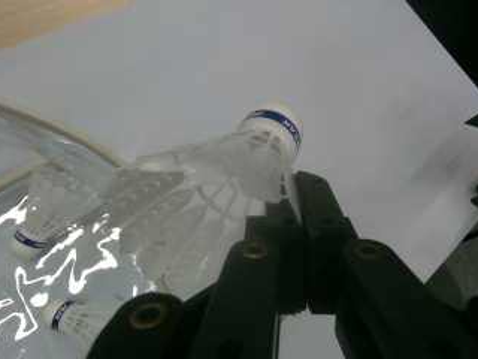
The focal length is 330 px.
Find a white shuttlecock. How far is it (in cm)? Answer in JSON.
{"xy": [61, 198], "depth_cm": 27.4}
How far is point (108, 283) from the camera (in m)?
0.313
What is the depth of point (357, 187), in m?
0.419
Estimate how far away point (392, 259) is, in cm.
6.8
